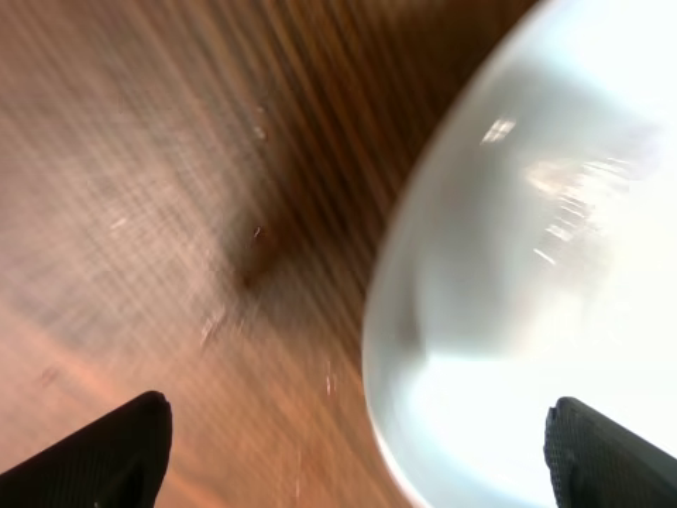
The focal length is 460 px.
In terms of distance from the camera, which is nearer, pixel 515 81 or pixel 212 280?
pixel 515 81

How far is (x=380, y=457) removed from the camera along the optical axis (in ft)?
0.47

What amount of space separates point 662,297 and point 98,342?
0.14 metres

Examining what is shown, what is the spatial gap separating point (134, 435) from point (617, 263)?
108mm

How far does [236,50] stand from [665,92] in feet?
0.27

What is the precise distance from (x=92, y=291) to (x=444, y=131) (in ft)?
0.30

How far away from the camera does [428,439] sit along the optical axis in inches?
5.33

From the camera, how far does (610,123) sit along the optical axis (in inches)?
3.53

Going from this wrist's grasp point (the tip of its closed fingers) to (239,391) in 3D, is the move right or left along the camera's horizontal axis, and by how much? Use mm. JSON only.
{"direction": "left", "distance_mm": 31}

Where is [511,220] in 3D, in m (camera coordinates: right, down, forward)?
(0.039, -0.007, 0.101)

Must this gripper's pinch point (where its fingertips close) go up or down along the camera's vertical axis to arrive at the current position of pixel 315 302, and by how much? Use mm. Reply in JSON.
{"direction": "up", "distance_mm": 22}

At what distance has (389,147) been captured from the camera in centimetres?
9.4

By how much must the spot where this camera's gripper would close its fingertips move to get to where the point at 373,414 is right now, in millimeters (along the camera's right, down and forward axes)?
(6, 12, 36)

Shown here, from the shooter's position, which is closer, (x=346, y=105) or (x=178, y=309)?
(x=346, y=105)

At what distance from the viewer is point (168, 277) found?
112mm

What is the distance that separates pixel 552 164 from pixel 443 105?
2.7cm

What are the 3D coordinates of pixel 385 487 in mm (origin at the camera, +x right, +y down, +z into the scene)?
(16, 76, 149)

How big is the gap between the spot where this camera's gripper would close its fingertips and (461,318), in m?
0.04

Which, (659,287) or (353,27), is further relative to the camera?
(659,287)

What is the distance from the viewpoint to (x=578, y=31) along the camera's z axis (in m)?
0.08

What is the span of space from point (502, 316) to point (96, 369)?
0.11 metres

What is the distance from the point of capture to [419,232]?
10.4 cm

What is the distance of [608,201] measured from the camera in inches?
3.83

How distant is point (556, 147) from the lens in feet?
0.30

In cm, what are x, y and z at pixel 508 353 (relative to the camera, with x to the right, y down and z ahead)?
(4.5, 2.6, 11.8)
